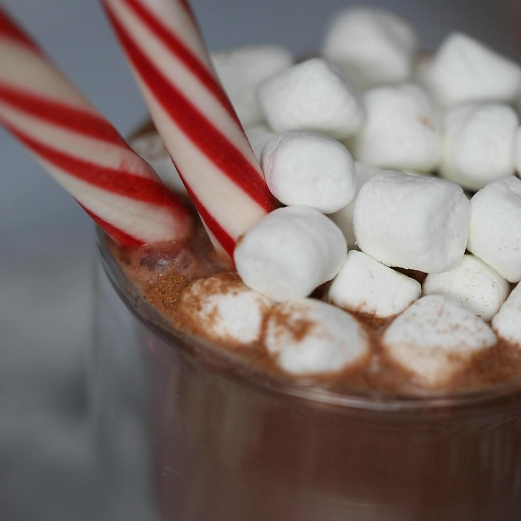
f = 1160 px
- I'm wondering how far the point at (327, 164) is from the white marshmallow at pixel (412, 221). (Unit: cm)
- 1.3 centimeters.
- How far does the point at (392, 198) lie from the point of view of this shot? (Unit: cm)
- 14.0 centimeters.
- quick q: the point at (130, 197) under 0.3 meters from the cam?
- Yes.
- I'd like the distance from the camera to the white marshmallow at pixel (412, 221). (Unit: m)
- 0.138 meters.
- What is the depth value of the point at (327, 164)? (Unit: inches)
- 5.6 inches.
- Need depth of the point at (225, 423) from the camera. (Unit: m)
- 0.140 meters.
